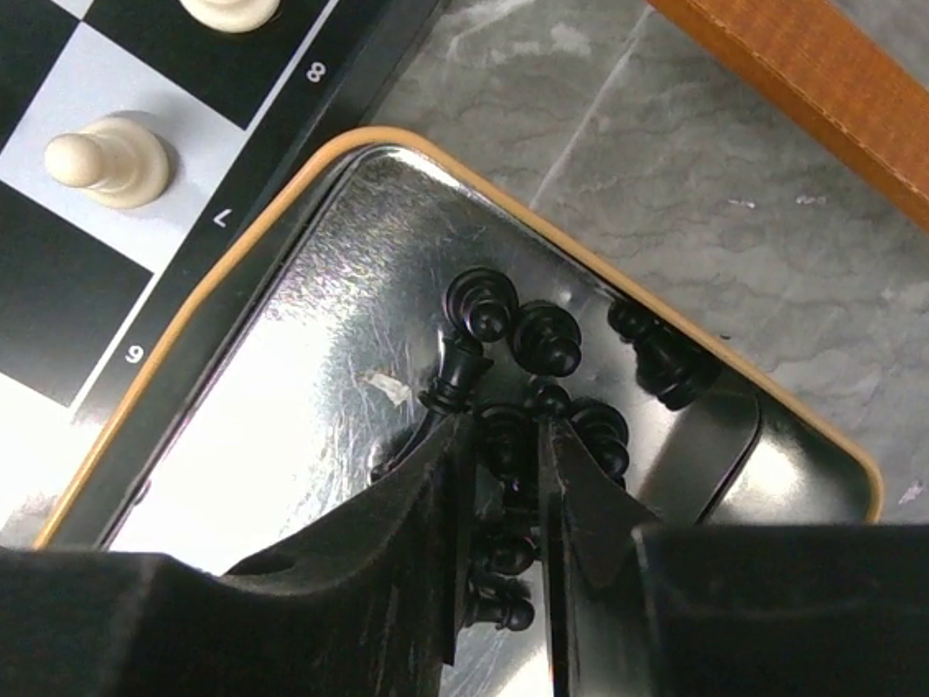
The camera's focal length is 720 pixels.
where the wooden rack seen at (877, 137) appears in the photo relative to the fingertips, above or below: above
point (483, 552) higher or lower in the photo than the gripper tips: lower
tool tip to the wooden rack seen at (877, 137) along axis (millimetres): 40
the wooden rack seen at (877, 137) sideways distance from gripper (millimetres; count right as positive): 73
